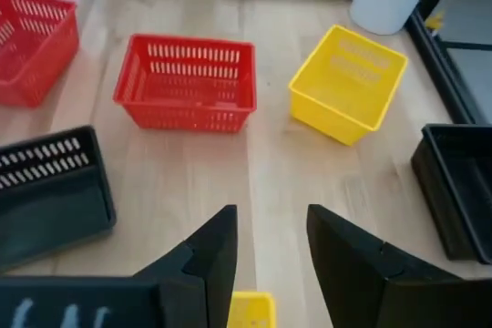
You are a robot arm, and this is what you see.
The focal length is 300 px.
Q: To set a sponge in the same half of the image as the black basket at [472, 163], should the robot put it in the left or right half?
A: Right.
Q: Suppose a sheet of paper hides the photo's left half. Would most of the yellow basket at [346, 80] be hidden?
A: No.
